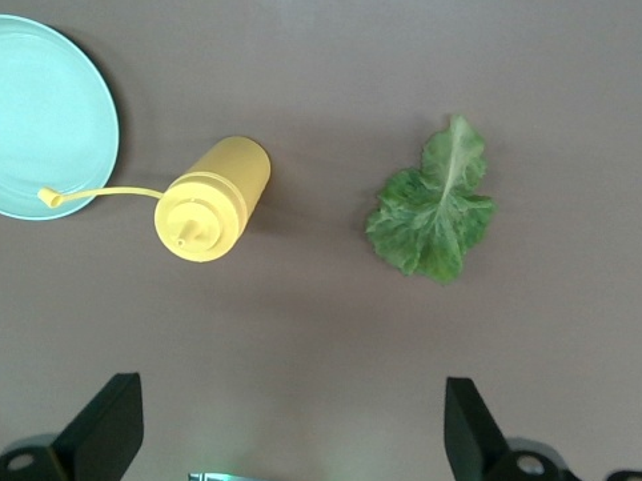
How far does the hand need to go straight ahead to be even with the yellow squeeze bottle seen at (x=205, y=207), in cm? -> 19.8 centimetres.
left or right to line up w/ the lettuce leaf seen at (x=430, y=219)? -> Right.
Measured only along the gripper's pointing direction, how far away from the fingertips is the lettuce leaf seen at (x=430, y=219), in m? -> 0.351 metres.
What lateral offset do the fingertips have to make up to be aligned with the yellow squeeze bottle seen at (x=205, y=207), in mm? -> 75 millimetres left.
